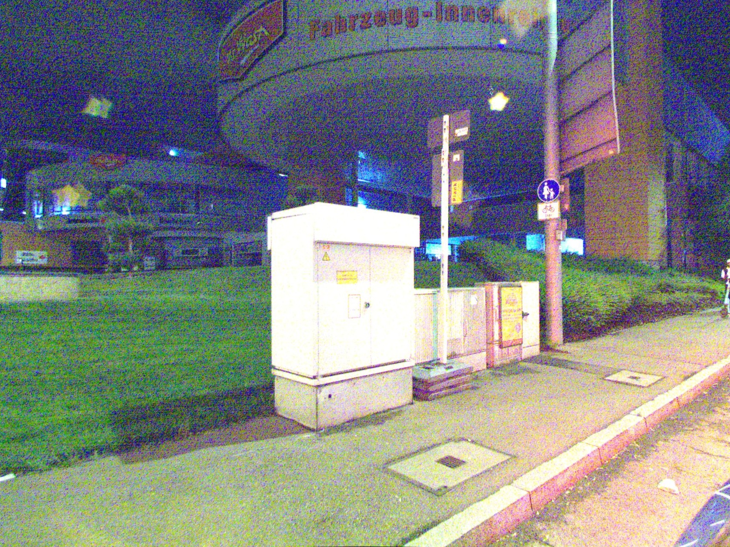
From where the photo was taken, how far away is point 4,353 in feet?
15.5

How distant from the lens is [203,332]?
20.9 ft

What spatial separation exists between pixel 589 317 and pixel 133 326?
27.2ft

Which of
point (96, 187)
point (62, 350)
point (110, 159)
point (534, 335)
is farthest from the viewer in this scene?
point (96, 187)

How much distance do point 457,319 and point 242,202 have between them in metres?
61.2

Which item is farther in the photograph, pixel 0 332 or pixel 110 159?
pixel 110 159

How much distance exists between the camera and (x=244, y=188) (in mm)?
52702

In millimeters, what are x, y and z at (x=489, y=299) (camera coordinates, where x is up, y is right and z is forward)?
(-365, 1821, 6618)

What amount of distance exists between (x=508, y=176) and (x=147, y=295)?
45.5 metres

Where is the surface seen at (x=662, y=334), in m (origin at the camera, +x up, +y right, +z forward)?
(-1.24, 6.32, 9.63)

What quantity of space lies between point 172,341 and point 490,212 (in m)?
44.6

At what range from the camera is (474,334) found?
6133mm

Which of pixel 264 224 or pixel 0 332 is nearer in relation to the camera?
pixel 0 332

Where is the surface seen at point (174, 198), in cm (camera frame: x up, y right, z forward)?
(953, -2500, 5923)

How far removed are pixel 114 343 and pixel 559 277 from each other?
878 centimetres

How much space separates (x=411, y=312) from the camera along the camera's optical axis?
4689 millimetres

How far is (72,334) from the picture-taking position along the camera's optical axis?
5.43 m

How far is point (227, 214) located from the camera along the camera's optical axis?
6213 centimetres

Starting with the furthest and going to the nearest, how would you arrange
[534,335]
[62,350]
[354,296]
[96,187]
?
[96,187], [534,335], [62,350], [354,296]

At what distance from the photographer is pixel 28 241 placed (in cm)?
5363

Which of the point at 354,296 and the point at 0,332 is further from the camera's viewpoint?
the point at 0,332

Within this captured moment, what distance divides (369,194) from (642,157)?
44021 mm

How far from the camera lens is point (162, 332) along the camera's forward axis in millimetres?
6055
